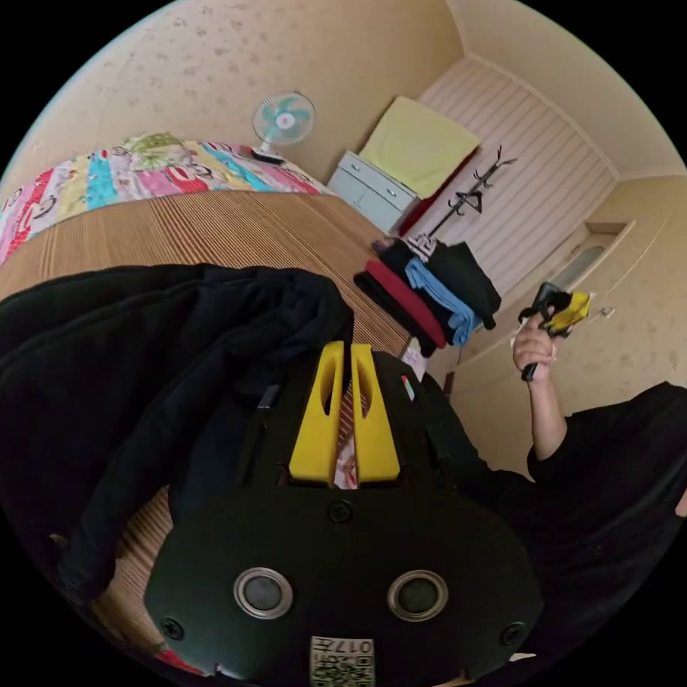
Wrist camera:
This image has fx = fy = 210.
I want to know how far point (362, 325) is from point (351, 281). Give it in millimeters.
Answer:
Roughly 185 millimeters.
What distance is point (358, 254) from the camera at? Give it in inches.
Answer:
Roughly 31.5 inches.
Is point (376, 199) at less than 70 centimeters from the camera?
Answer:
No.
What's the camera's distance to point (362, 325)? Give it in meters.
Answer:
Roughly 0.575 meters.
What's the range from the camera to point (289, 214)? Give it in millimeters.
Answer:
Roughly 714 millimeters.
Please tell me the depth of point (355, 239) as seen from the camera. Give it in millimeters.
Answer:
Roughly 869 millimeters.
